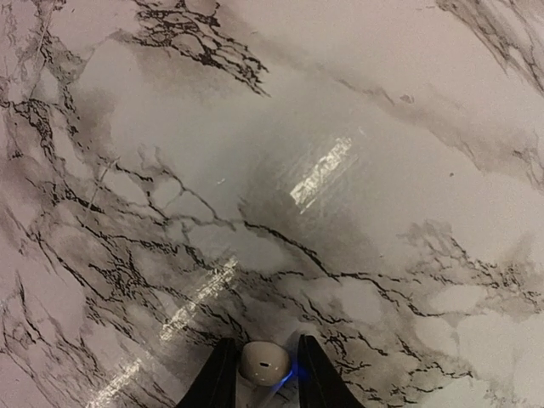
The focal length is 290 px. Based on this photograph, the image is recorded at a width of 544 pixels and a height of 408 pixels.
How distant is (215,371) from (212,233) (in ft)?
0.147

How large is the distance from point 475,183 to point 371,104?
0.054m

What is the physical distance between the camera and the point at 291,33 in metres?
0.101

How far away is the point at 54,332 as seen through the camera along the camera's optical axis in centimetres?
9.6

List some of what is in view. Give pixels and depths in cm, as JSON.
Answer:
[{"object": "earbud", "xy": [263, 359], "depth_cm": 8.8}]

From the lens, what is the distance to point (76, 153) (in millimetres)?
100

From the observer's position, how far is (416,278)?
0.314ft

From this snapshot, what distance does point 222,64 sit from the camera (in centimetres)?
10.0

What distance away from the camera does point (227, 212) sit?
0.320 feet

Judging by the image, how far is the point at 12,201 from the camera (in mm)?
99

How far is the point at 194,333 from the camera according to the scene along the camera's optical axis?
0.096m

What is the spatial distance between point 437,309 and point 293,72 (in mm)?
105

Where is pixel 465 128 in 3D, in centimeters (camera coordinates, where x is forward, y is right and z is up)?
(9.8, 8.2, 3.0)

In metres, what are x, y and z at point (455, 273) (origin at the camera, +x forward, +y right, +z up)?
(0.095, 0.074, -0.028)

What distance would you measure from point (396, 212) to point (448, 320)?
51 mm
